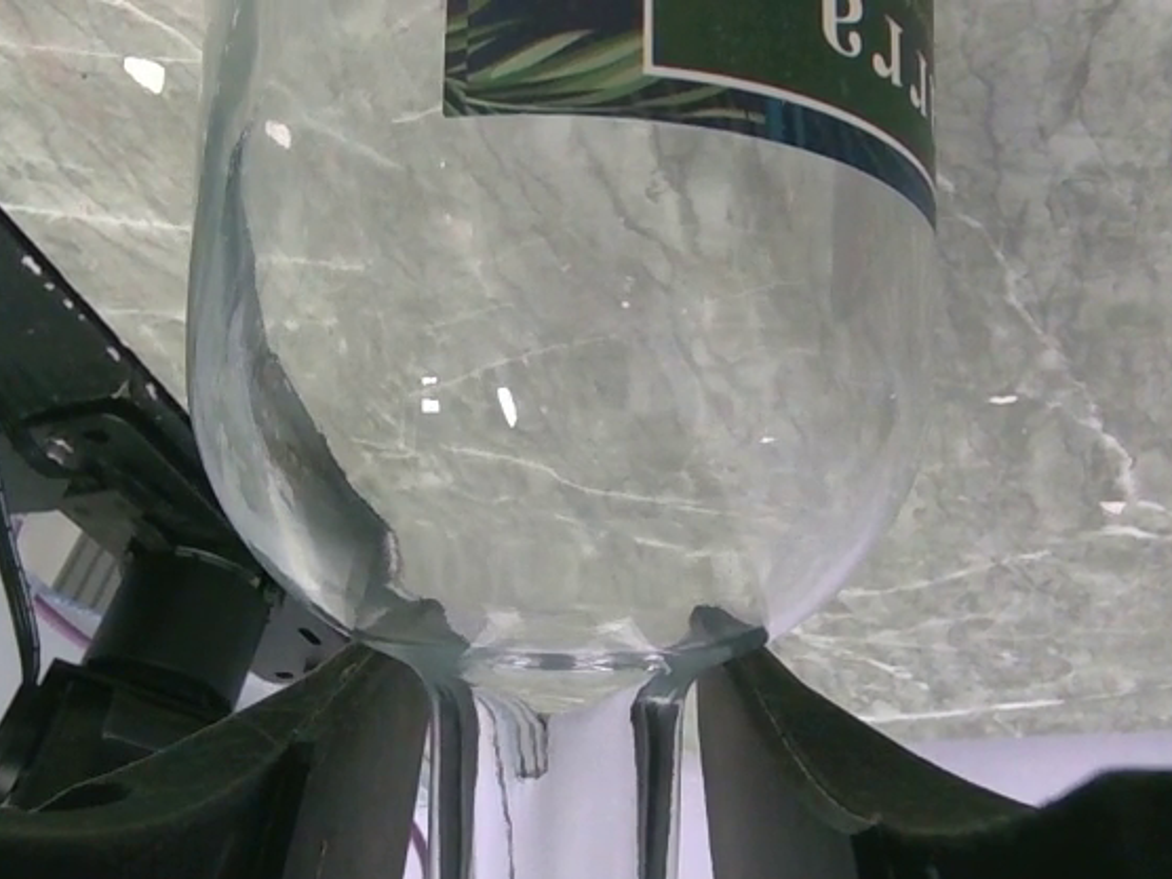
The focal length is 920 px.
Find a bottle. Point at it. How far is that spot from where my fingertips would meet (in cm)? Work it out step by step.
Where the fingertips would meet: pixel (560, 617), depth ~ 14.9 cm
Bottle: pixel (563, 289), depth ~ 8.1 cm
Forward = object depth - fingertip depth = 8.1 - 14.9 = -6.8 cm
Right of the fingertips ~ 0.3 cm
Down from the fingertips ~ -3.7 cm
Distance = sqrt(forward**2 + right**2 + down**2) = sqrt((-6.8)**2 + 0.3**2 + (-3.7)**2) = 7.7 cm
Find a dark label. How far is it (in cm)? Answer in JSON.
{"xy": [793, 72], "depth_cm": 8.3}
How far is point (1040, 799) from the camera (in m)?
0.531
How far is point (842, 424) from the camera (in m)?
0.091
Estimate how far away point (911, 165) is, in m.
0.094
